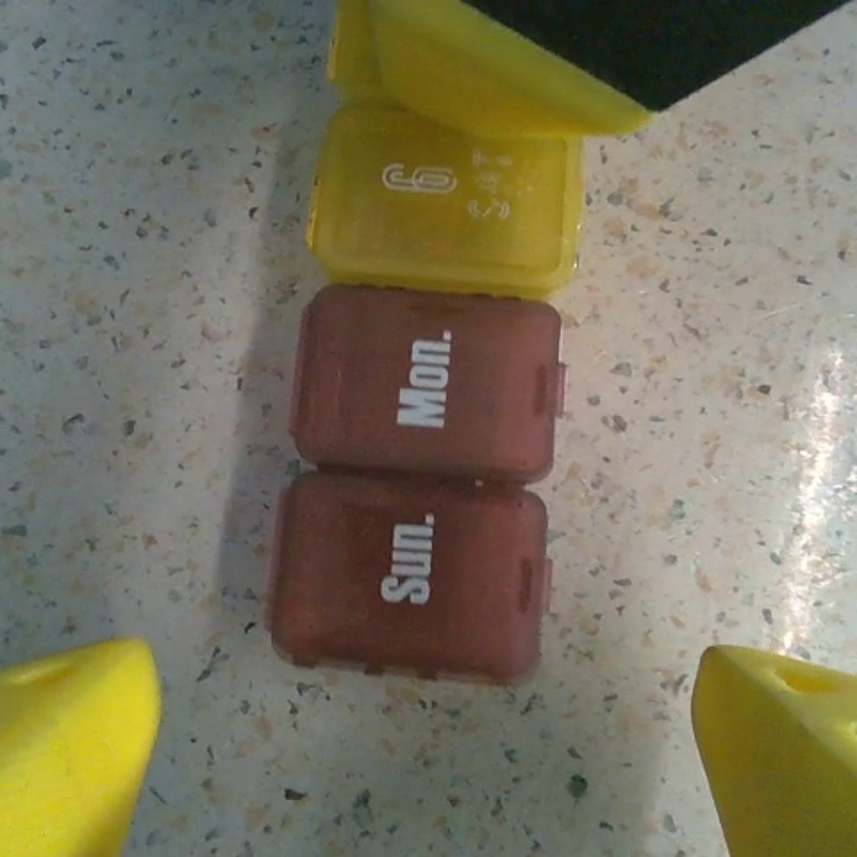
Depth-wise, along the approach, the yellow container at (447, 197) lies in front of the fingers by 0.043 meters.
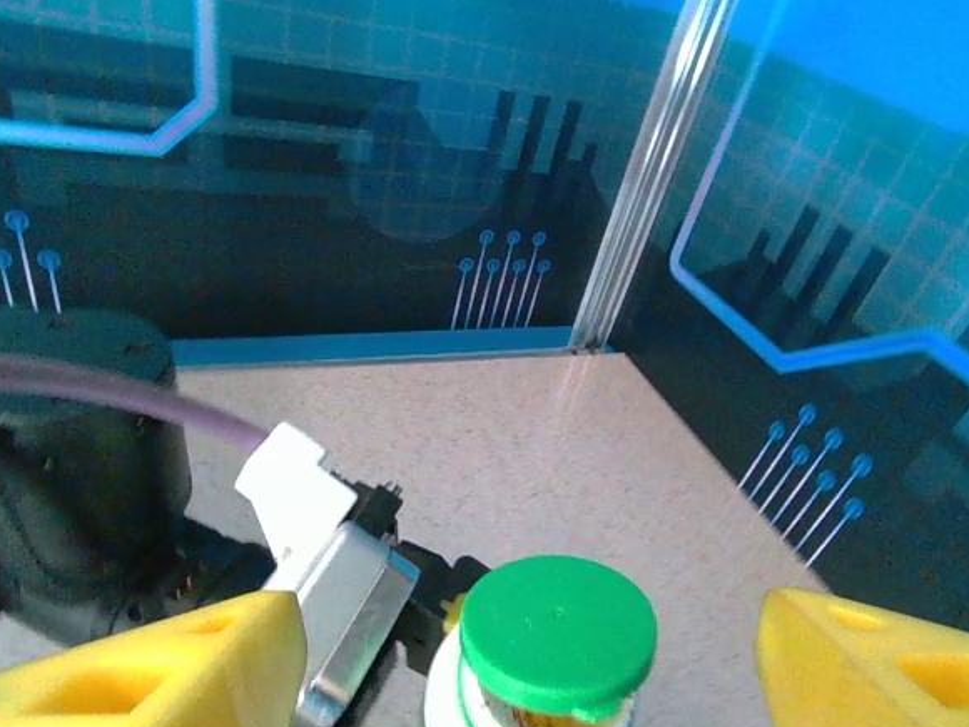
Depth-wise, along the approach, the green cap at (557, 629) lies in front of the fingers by 0.029 meters.
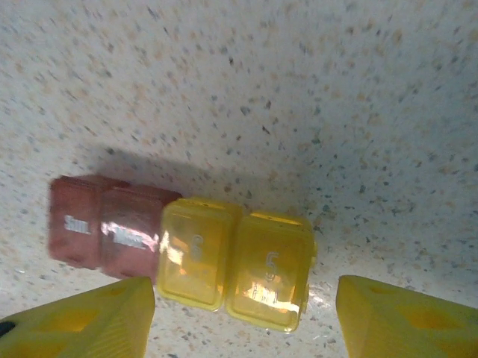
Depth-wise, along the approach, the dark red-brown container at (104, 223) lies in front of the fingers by 0.035 meters.
